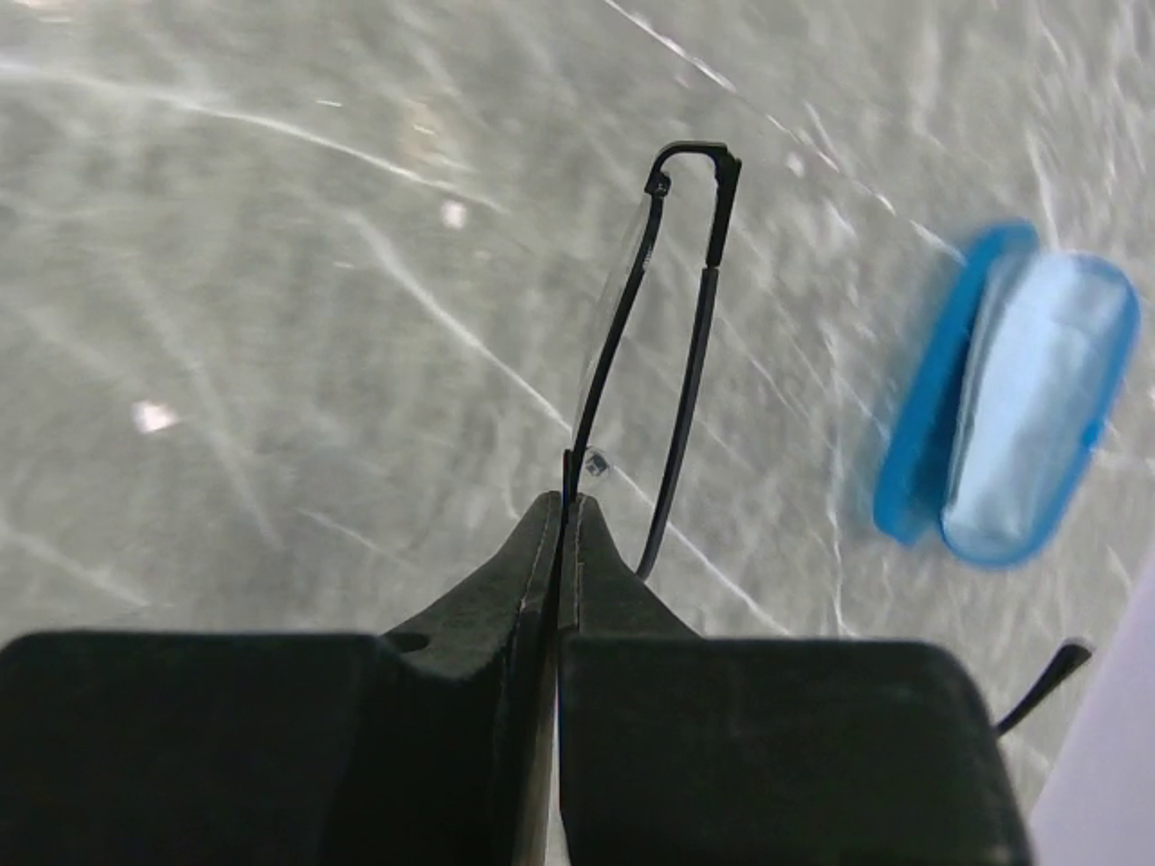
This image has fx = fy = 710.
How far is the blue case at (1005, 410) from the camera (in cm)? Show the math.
True size ≈ 15.6 cm
Edge pixels: (950, 547), (1069, 255)
Size in the image = √((1069 - 950)² + (547 - 255)²) = 315 px
Depth = focal length · true size / size in the image = 710 · 15.6 / 315 = 35.2 cm
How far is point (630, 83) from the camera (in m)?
0.242
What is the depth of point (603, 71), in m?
0.236
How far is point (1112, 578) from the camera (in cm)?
50.4
